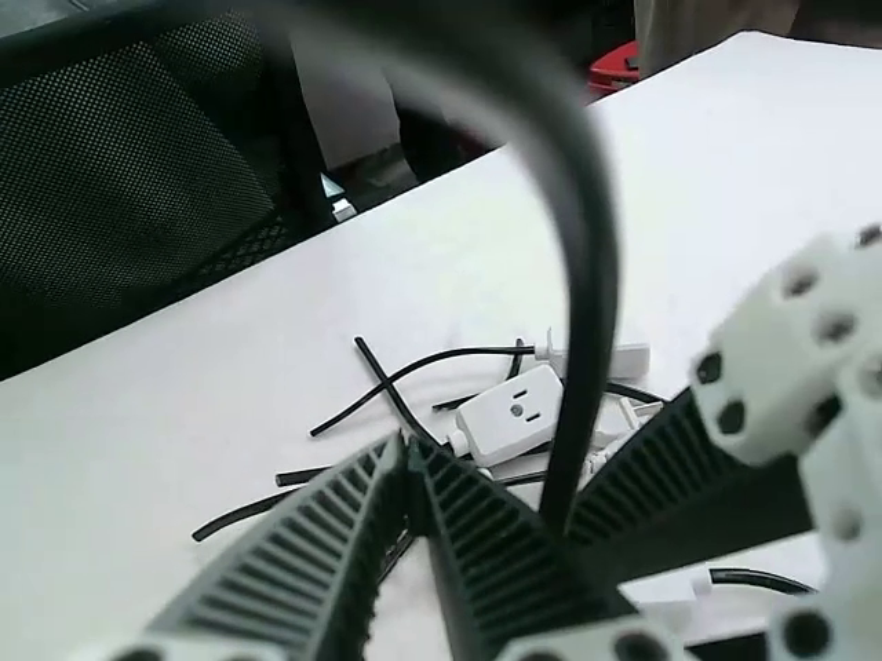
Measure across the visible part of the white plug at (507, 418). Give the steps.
True size ≈ 3.1 cm
Edge pixels: (493, 389), (523, 452)
Size in the image = √((523 - 493)² + (452 - 389)²) = 70 px
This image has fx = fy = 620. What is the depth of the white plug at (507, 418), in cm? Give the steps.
Depth = focal length × true size / size in the image = 620 × 3.1 / 70 = 27.5 cm
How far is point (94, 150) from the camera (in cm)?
57.1
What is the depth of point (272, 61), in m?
0.647
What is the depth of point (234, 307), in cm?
45.2
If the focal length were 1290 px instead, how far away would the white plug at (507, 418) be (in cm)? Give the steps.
Depth = focal length × true size / size in the image = 1290 × 3.1 / 70 = 57.1 cm
